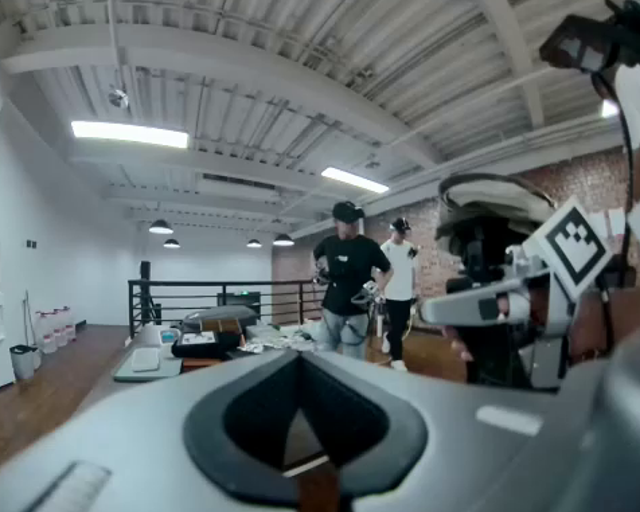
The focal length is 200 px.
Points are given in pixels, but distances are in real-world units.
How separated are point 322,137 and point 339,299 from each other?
2340 mm

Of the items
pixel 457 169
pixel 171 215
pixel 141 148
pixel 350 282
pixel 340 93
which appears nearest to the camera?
pixel 350 282

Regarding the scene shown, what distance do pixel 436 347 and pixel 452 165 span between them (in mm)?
2660

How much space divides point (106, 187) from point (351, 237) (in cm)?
501.1

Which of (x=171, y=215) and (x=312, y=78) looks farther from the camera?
(x=171, y=215)

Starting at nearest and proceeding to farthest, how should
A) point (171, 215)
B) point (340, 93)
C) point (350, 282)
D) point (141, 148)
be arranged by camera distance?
1. point (350, 282)
2. point (340, 93)
3. point (141, 148)
4. point (171, 215)

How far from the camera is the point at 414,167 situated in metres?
3.448

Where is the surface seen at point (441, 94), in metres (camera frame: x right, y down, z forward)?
(1.436, -1.794, 1.786)

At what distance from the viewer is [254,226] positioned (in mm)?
5517

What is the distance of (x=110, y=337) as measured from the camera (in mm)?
2117

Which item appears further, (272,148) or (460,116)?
(272,148)

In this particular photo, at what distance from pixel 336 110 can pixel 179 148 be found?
233.6 centimetres

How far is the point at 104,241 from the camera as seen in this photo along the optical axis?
2813 millimetres

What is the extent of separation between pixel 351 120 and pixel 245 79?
111.3 centimetres

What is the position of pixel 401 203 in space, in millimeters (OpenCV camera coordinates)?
(1575, -996, 3766)

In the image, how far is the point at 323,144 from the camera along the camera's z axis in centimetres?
281.2

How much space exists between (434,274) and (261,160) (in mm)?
3508

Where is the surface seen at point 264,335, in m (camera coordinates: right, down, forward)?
(-0.251, 0.369, 0.875)

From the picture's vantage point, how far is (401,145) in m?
2.326

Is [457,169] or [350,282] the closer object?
[350,282]

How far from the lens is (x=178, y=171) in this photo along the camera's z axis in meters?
3.008

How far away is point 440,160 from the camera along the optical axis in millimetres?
2870

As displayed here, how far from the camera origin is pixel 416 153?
2481 millimetres
